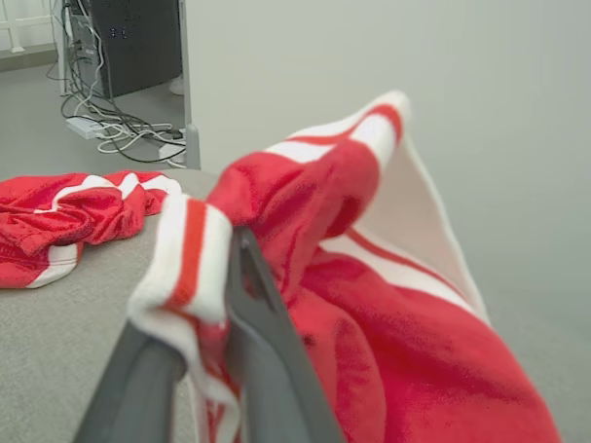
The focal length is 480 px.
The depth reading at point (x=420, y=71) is 0.65 meters.
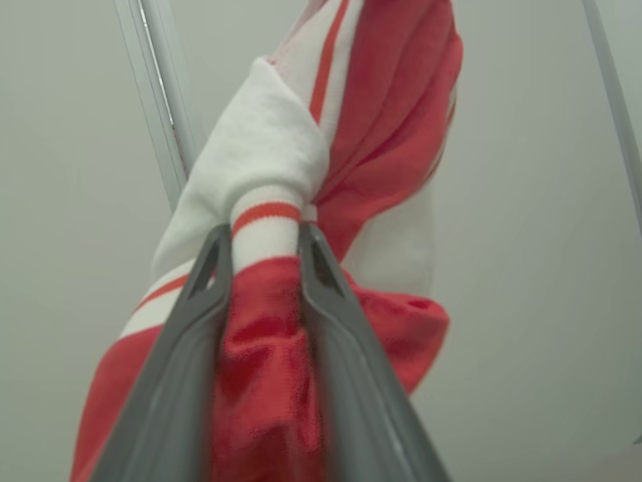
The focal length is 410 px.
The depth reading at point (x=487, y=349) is 0.76 meters.
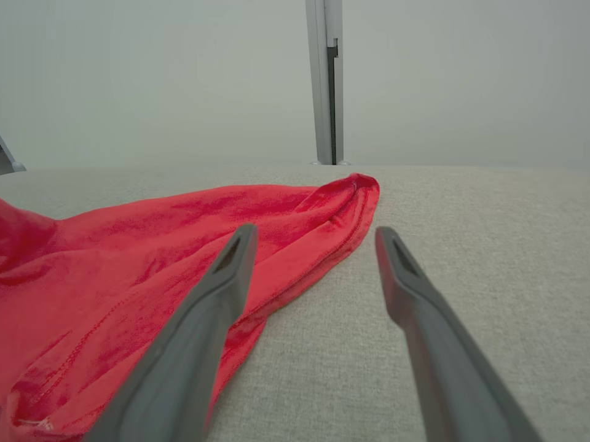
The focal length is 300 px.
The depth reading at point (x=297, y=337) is 0.19 meters.
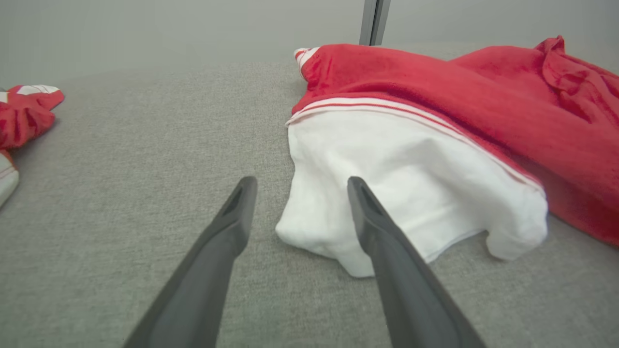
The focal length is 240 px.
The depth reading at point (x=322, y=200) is 0.12 meters.
